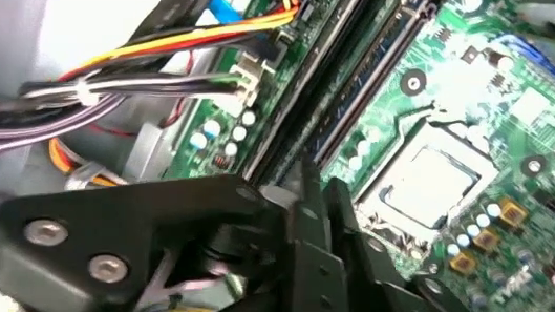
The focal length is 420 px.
1. What width must the gripper clear to close on the CPU socket?
around 56 mm
2. Is the blue strip at pixel column 221, row 9 farther from the camera than the CPU socket, or is it the other way around?
the CPU socket
3. what's the real distance the blue strip at pixel column 221, row 9 to the CPU socket at pixel column 431, row 178
around 124 mm
